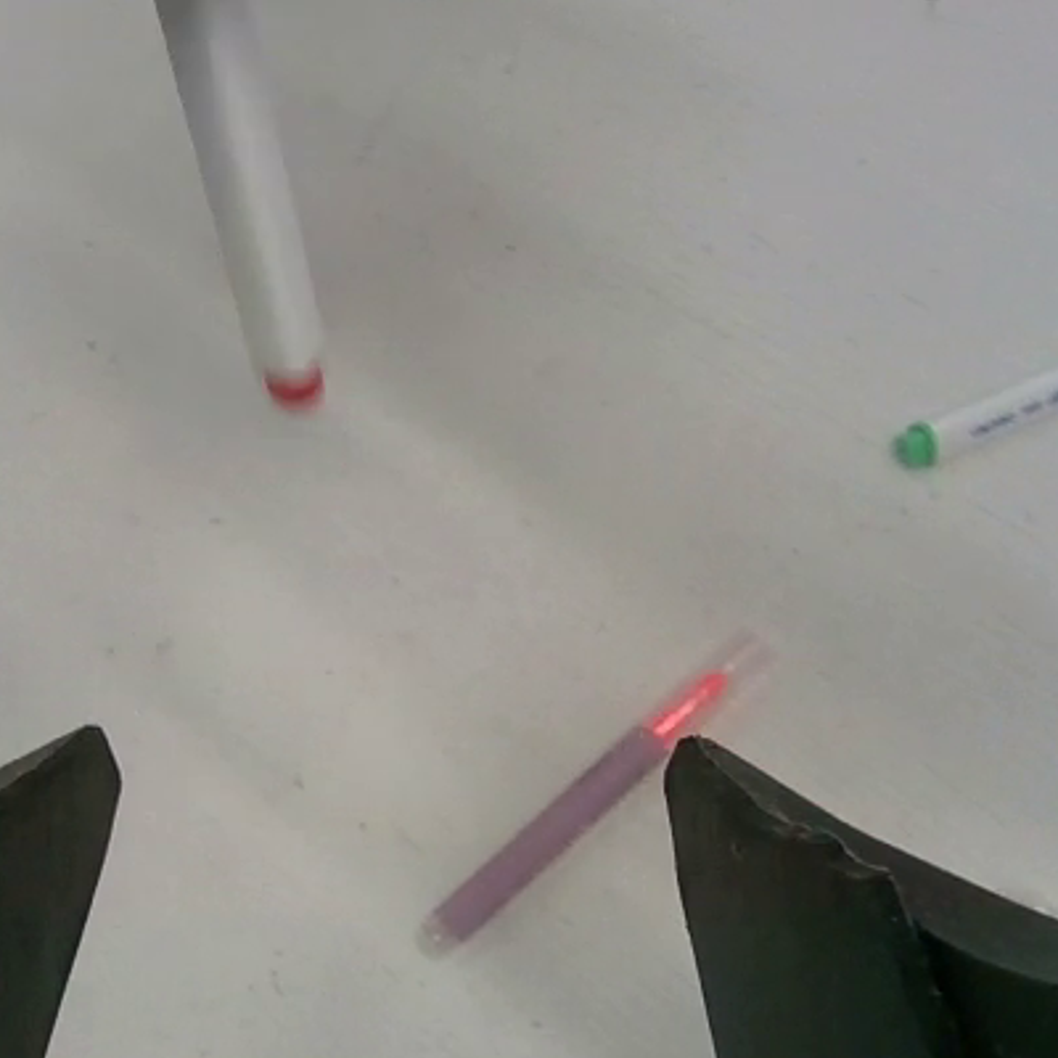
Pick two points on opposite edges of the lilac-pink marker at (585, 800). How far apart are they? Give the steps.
True span: about 12.4 cm
Endpoints: (426, 946), (757, 643)
Apparent span = sqrt((757 - 426)^2 + (946 - 643)^2) = 449 px
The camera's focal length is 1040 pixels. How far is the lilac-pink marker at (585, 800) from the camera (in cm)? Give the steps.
Distance from the camera = focal length * true span / apparent span = 1040 * 12.4 / 449 = 28.7 cm
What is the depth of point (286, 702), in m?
0.32
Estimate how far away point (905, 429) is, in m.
0.30
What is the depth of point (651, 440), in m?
0.32
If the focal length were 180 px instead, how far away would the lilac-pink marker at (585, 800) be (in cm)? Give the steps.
Distance from the camera = focal length * true span / apparent span = 180 * 12.4 / 449 = 5.0 cm
